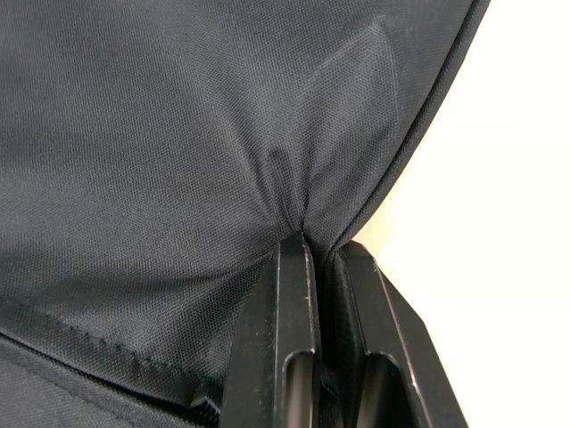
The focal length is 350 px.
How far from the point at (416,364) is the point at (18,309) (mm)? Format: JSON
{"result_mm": 108}
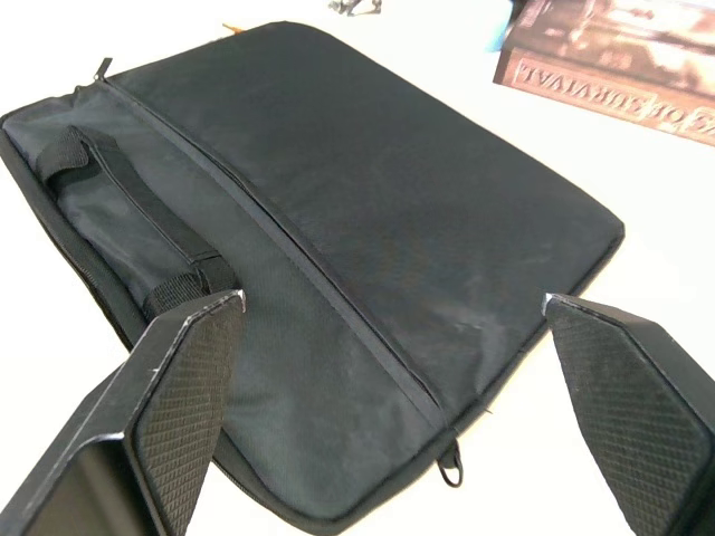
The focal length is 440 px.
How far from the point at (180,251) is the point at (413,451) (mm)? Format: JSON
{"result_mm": 169}
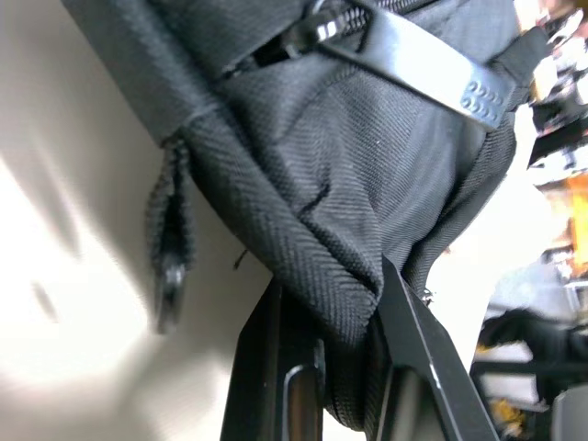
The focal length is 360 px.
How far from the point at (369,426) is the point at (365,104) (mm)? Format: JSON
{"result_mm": 65}
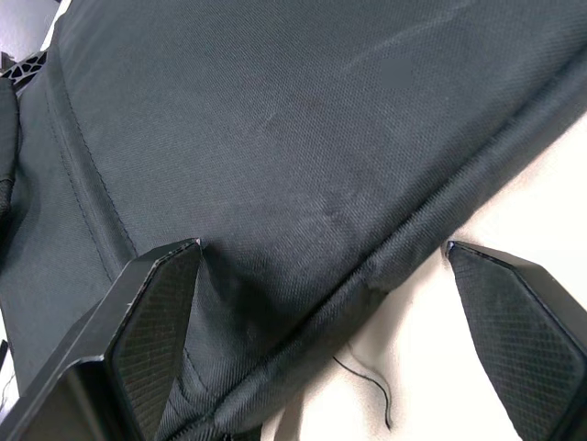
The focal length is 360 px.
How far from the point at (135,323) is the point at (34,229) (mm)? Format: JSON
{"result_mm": 160}
